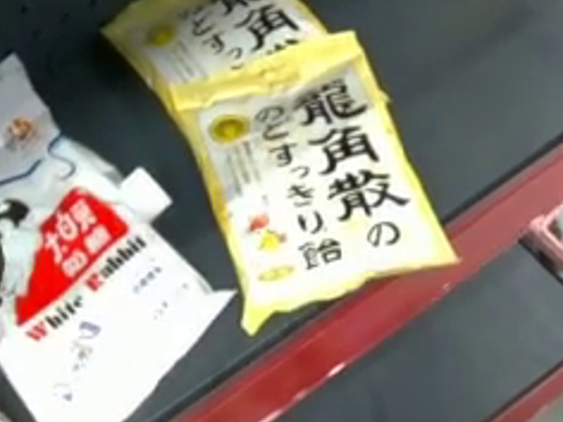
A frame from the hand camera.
Work out how far the spot at pixel (153,196) is from the camera's viewpoint.
501mm.
Work out how far the spot at pixel (125,394) is from the camera's viewpoint.
443mm.
Work out how far the spot at pixel (237,120) is from the camera's viewpoint.
531mm.
Work out how far the spot at pixel (478,8) is from the camera's viewpoint.
600mm.
Work out how far the spot at pixel (29,246) is from the camera's viewpoint.
465mm.
Work out how far the spot at pixel (127,203) is from the camera's viewpoint.
490mm.
From the camera, how far is the spot at pixel (234,144)?
518mm.
What's the as-the-crow-flies distance from the spot at pixel (153,196) to the spot at pixel (125,394)?
129mm.
